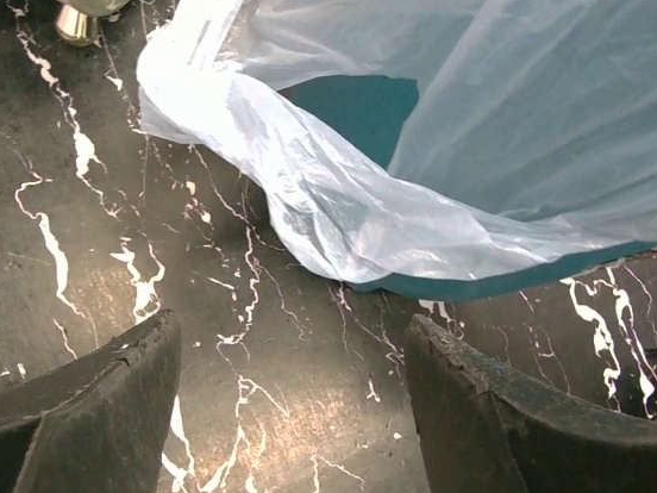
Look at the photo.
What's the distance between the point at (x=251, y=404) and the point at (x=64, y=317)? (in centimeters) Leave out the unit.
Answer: 12.3
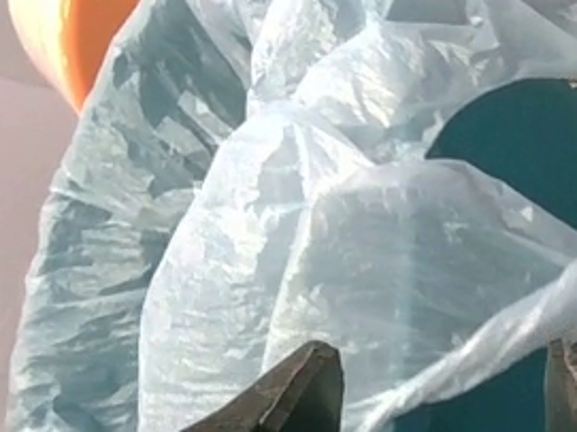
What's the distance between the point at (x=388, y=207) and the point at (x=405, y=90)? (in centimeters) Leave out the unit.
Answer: 3.0
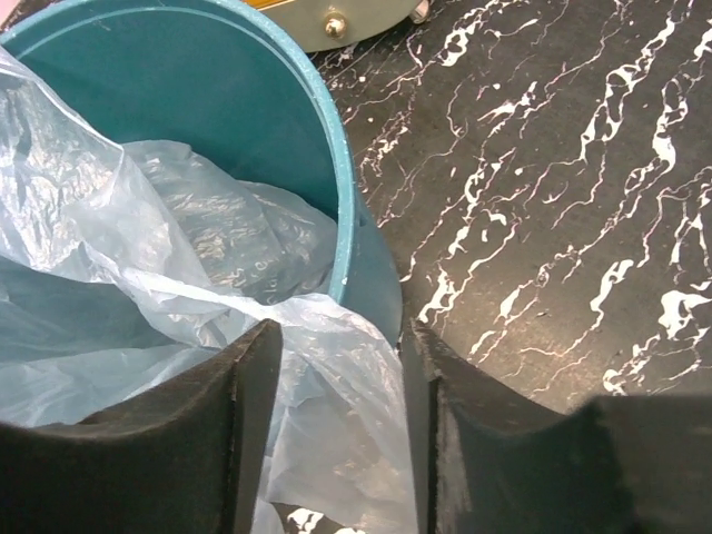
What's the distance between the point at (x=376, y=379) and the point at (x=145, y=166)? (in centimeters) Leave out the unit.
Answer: 23.9
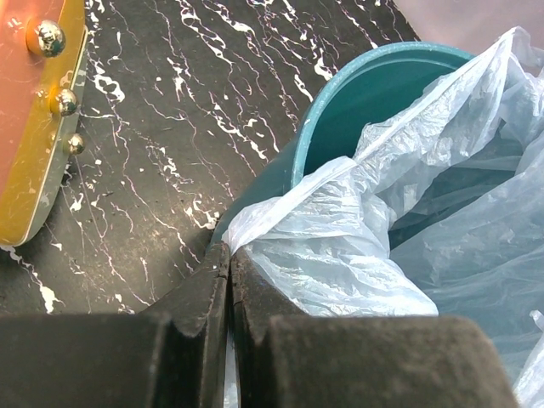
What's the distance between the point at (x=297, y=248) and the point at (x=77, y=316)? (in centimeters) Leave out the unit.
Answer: 12.3
